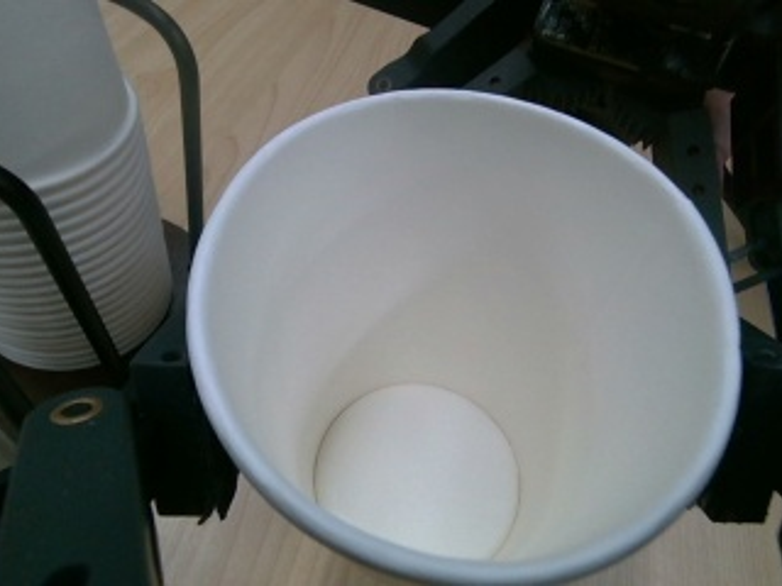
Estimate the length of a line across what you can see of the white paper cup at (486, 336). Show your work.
True size ≈ 6.8 cm
Edge pixels: (189, 336), (736, 336)
Apparent size = 736 - 189 = 547 px
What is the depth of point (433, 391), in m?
0.14
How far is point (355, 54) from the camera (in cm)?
41.1
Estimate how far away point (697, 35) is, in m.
0.14
